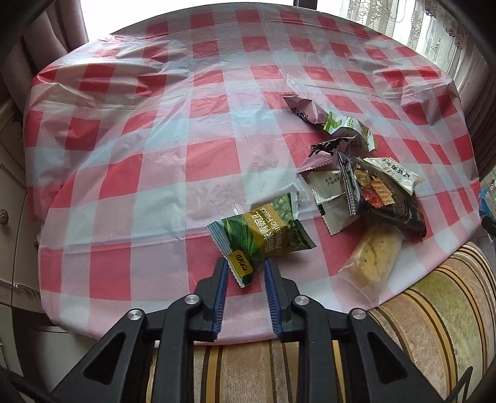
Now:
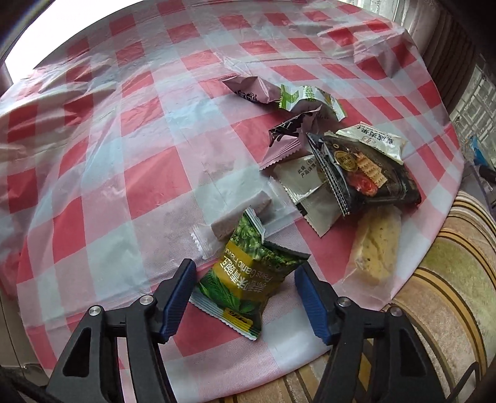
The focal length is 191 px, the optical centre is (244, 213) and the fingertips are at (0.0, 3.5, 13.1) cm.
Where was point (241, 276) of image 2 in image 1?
[271, 232]
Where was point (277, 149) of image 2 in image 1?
[314, 160]
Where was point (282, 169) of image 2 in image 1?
[313, 176]
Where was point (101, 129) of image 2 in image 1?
[171, 107]
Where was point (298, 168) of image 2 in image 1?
[326, 178]
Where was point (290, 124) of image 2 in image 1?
[329, 144]
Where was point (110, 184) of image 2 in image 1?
[172, 152]
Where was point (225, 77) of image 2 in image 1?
[286, 94]
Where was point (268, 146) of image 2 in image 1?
[308, 156]
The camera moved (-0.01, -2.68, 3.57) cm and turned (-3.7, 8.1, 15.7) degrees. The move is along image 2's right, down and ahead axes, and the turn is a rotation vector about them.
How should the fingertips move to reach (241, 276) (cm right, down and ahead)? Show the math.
Same point in image 1: (271, 232)
Lens distortion: small
With the camera's turn undone = (271, 232) rotated by (3.7, -8.1, -15.7) degrees = (246, 215)
Parallax in y = 215 − 276 = -61 px
Pixels from centre = 215 − 213 = 2 px
Depth = (focal length × move down − pixels from centre × move ahead) / parallax = (191 × (-2.68) − 2 × 3.57) / (-61) = (-511.88 − 7.14) / (-61) = -519.02 / (-61) = 8.5 cm
Right of the camera ≈ -0.1 cm
Down from the camera ≈ 3.0 cm
From the fingertips = (right, down, depth) − fingertips = (-0.1, 3.0, 8.5) − (0.0, 3.5, 13.1) = (-0.1, -0.5, -4.6) cm
Between the fingers? maybe
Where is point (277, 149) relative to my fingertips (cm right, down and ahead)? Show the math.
Same point in image 1: (314, 160)
Lens distortion: too large to triangulate
Depth by eye ≈ 14.0 cm
Right of the camera ≈ 2.6 cm
Down from the camera ≈ -4.9 cm
From the fingertips = (right, down, depth) − fingertips = (2.6, -4.9, 14.0) − (0.0, 3.5, 13.1) = (2.6, -8.4, 0.9) cm
Between the fingers? no
